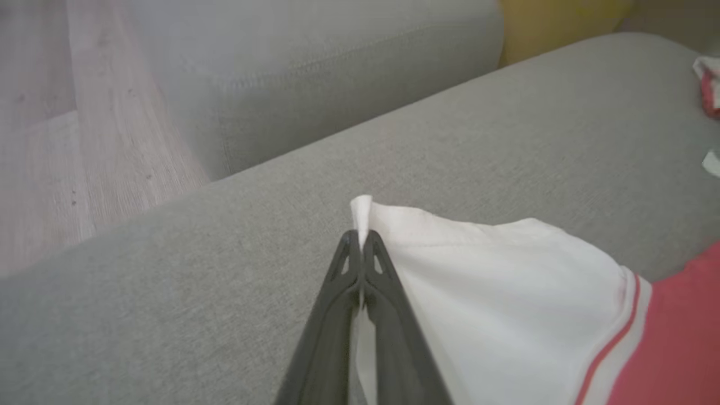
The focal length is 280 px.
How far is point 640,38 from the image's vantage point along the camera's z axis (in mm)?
396

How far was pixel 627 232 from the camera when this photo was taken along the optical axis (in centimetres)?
17.3

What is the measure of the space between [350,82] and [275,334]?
1.070 ft

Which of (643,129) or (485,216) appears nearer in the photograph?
(485,216)

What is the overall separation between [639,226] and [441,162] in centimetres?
13.8

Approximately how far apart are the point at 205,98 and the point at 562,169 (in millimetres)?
364

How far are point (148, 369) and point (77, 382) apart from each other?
0.113 ft

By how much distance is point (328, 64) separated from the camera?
33.9 centimetres

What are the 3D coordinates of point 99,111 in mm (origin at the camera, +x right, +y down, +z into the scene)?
(-702, -280, 709)

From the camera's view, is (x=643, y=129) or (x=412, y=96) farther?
(x=412, y=96)

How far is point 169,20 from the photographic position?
34.5cm

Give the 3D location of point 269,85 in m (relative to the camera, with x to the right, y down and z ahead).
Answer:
(-0.104, -0.150, 0.316)

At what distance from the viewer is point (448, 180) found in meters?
0.194

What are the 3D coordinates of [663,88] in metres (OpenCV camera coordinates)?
(0.342, -0.142, 0.288)

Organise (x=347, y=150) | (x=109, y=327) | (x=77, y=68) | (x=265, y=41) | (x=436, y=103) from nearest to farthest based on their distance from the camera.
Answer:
(x=109, y=327), (x=347, y=150), (x=436, y=103), (x=265, y=41), (x=77, y=68)

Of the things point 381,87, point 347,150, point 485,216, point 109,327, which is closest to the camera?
point 109,327

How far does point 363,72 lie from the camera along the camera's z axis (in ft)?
1.195

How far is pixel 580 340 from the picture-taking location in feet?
0.423

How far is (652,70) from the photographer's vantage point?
31.6 centimetres

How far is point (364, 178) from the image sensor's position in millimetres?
195

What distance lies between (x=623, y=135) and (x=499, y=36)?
1.268 feet

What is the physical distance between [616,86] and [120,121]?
3.276ft

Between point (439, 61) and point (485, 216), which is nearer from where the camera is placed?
point (485, 216)
